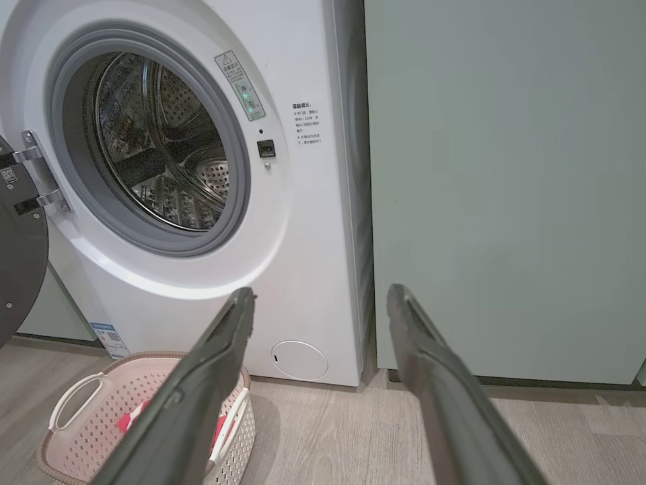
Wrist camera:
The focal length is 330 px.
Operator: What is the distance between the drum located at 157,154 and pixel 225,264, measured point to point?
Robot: 41.2 cm
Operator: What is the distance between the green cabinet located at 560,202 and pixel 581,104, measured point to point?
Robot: 11.3 cm
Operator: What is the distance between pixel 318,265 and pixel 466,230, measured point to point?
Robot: 21.3 cm
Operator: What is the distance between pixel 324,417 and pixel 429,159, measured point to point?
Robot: 50.0 cm
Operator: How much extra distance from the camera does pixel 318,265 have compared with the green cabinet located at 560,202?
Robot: 10.7 cm
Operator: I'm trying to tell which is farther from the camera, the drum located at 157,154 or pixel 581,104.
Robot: the drum located at 157,154
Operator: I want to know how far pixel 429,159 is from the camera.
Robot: 39.6 cm
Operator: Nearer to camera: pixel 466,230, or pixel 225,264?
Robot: pixel 466,230
